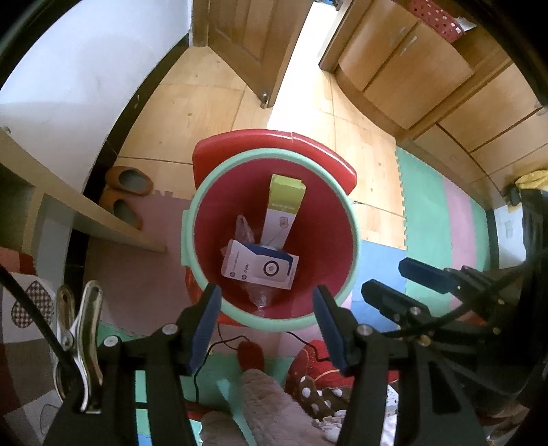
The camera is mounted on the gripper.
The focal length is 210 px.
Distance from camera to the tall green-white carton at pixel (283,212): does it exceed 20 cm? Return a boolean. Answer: true
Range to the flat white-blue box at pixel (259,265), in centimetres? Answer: 41.5 cm
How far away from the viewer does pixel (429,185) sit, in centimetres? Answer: 103.9 cm
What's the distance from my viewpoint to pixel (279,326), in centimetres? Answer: 22.1 cm
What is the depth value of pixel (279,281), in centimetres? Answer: 43.0 cm
